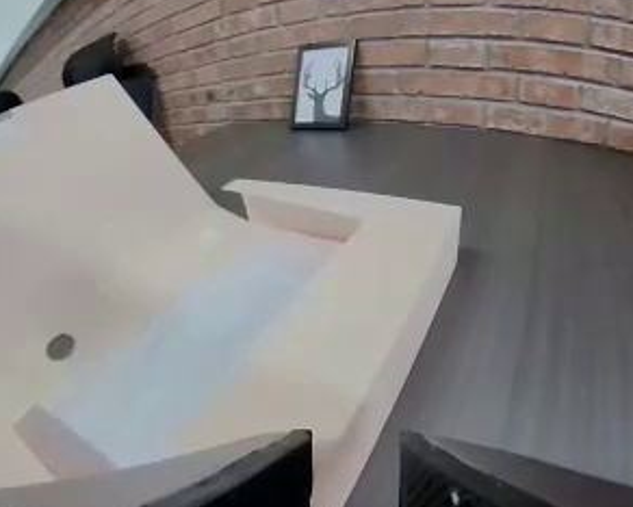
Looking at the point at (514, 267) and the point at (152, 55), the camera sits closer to the point at (514, 267).
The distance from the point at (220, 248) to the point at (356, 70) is 60.4 centimetres.
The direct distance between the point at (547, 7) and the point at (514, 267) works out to 52.6 centimetres.
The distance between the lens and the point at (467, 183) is 39.8 centimetres.
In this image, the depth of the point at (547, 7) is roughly 41.3 centimetres.
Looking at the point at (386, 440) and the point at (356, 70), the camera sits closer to the point at (386, 440).
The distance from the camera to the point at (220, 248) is 27.2 centimetres.
